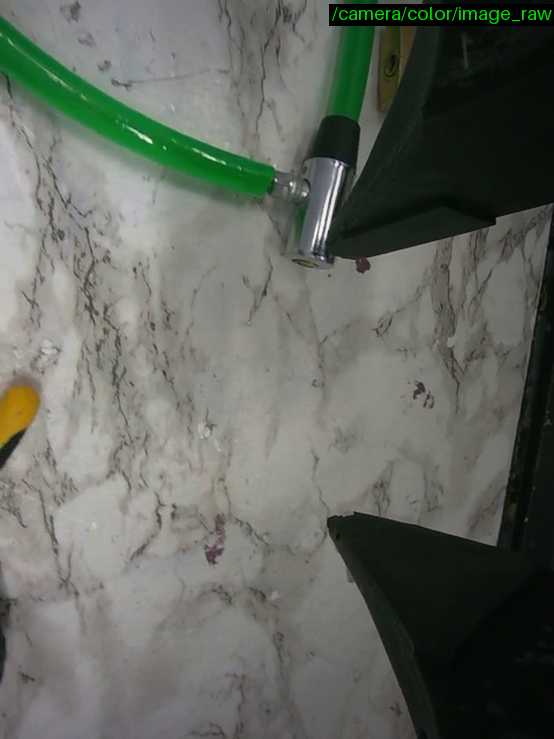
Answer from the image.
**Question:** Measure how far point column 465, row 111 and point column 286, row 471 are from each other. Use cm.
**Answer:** around 17.8 centimetres

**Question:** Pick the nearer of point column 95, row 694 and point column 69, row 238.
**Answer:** point column 69, row 238

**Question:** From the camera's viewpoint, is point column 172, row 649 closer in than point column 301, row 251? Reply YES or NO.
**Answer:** NO

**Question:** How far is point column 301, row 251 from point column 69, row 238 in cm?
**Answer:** around 8.5 centimetres

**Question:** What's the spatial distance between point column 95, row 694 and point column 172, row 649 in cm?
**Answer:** around 3.5 centimetres

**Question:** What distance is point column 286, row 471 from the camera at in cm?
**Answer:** around 21.9 centimetres

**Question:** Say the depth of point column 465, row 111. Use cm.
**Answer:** around 6.7 centimetres

